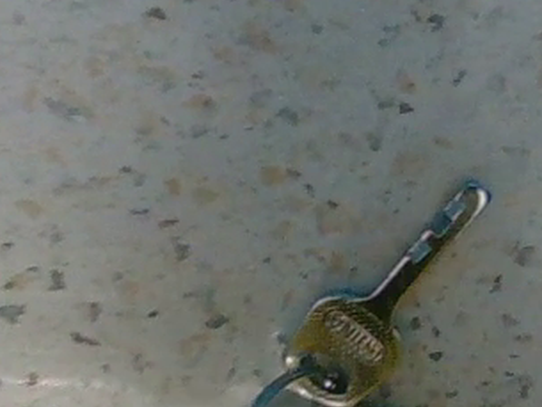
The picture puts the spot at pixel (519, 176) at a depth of 0.090m.
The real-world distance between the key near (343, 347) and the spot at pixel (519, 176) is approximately 0.032m.
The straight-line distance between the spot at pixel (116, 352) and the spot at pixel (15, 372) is 0.018m.
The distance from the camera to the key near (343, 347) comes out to 0.098m.
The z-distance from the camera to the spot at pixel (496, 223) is 0.092m.
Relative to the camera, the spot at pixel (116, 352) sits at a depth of 0.103m.
